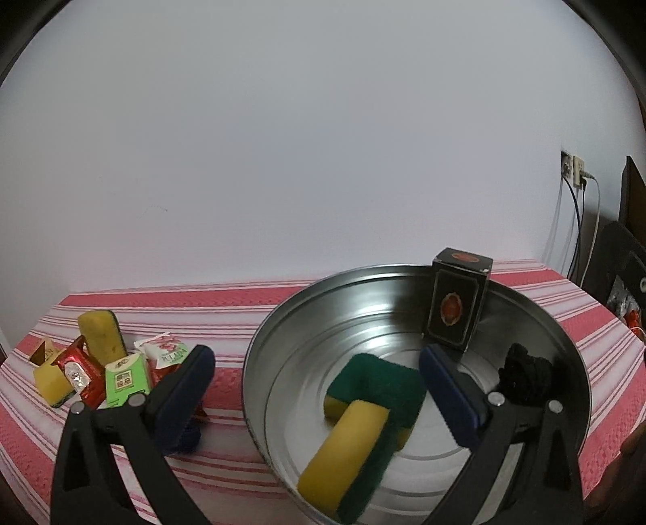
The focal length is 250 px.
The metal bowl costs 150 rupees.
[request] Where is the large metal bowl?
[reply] The large metal bowl is on the table.
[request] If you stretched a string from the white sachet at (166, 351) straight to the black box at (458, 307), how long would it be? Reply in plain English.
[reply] 29.3 cm
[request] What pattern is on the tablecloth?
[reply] Stripes
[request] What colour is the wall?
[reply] White
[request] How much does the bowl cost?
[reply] The bowl costs 150 rupees.
